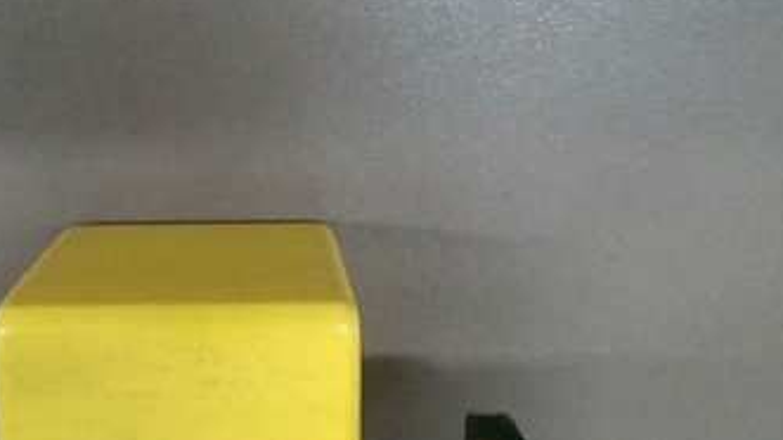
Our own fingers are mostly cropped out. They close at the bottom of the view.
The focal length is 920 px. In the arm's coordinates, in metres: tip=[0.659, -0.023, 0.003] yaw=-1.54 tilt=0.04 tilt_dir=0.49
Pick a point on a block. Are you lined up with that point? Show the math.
Block: at (176, 417)
Going straight down, the gripper lands at: (196, 433)
Gap right in the image: about 0.001 m
Gap up in the image: about 0.021 m
Image right, in the arm's axes = (cos(yaw), sin(yaw)) = (cos(-1.54), sin(-1.54)) = (0.031, -1.000)
Image up, in the arm's axes = (-sin(yaw), cos(yaw)) = (1.000, 0.031)
Move = gap right * image right + gap up * image up = 0.001 * (0.031, -1.000) + 0.021 * (1.000, 0.031) = (0.021, 0.000) m
Goal = tip + move = (0.659, -0.023) + (0.021, 0.000) = (0.680, -0.023) m
Distance to move = sqrt(0.021^2 + 0.000^2) = 0.021 m
Lined up (within 0.02 m)? 0.021 >= 0.02, so no
